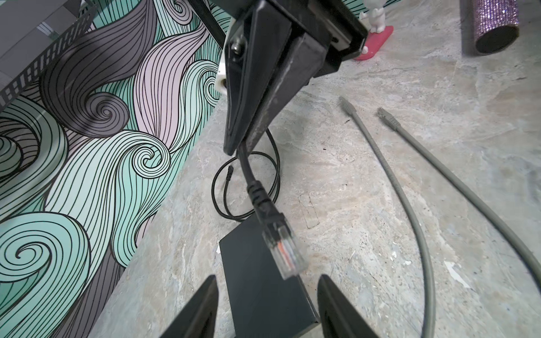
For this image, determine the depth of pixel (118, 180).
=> Somewhere near 51 centimetres.
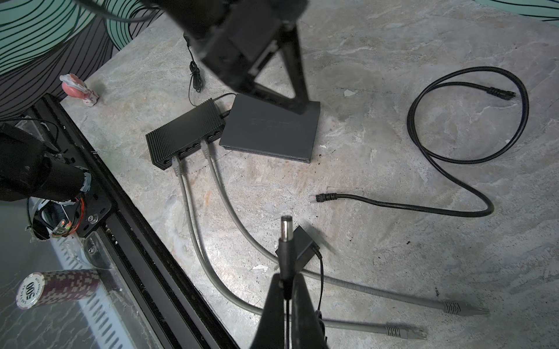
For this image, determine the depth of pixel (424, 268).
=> Somewhere near 26 centimetres.
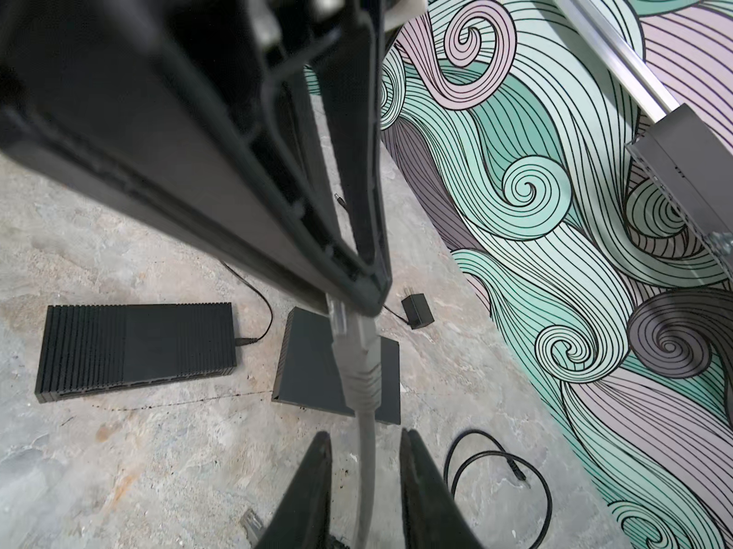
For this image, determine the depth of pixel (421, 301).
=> Somewhere near 51 centimetres.
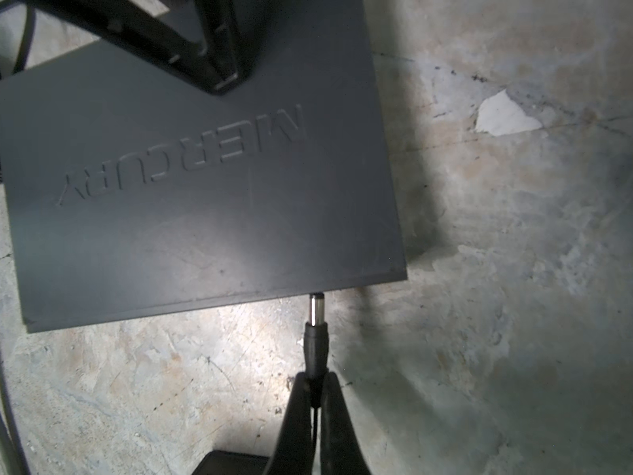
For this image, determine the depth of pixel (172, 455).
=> Somewhere near 13 centimetres.
